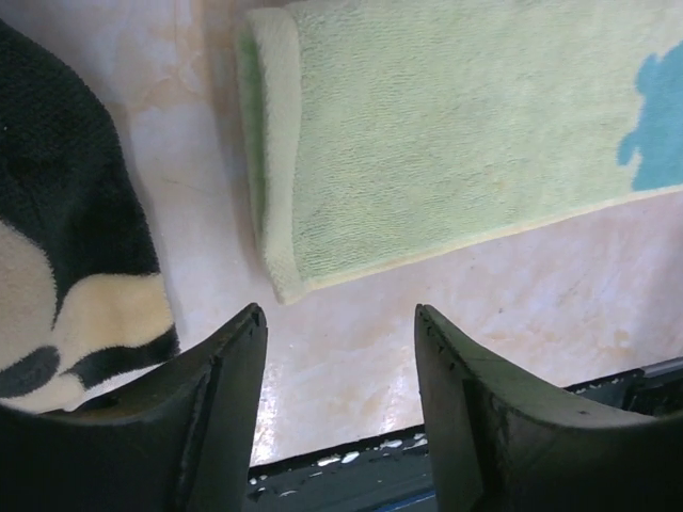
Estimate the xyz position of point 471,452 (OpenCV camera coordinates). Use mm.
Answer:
(25, 38, 88)

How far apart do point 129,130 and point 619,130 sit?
0.910 ft

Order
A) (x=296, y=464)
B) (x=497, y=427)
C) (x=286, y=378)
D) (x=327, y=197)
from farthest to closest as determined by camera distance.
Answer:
(x=296, y=464)
(x=286, y=378)
(x=327, y=197)
(x=497, y=427)

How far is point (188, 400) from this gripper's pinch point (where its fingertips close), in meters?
0.077

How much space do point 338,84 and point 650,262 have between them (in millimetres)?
319

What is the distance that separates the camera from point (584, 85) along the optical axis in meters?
0.255

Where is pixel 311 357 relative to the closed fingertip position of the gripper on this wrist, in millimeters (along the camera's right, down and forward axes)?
(-16, 35, 97)

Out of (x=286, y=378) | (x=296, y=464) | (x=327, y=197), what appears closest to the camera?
(x=327, y=197)

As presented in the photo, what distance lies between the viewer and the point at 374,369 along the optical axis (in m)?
0.273

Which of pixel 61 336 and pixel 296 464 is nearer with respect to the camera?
pixel 61 336

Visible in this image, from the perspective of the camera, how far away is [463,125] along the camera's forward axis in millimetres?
228

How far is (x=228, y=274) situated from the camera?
0.204 metres

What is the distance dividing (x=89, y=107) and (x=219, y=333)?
0.271 feet

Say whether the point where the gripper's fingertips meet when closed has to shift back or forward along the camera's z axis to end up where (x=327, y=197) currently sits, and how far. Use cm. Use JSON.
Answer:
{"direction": "forward", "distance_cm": 6.1}

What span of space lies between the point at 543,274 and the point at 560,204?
51mm

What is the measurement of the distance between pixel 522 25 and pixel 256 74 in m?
0.134

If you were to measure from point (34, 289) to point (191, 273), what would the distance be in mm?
70

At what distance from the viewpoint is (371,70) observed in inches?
7.68

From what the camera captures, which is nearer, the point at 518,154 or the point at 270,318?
the point at 270,318

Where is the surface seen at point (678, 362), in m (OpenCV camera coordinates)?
(0.353, 0.112, 0.480)

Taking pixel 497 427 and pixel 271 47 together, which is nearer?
pixel 497 427

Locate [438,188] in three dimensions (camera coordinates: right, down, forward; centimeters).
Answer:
(5.0, -3.5, 23.8)

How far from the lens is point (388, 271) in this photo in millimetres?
246

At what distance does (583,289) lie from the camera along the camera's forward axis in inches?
13.41

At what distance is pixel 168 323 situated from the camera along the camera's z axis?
0.619ft

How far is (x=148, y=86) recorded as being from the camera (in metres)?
0.160

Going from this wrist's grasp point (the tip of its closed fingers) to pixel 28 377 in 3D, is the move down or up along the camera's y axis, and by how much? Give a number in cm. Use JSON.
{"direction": "down", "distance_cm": 2.0}
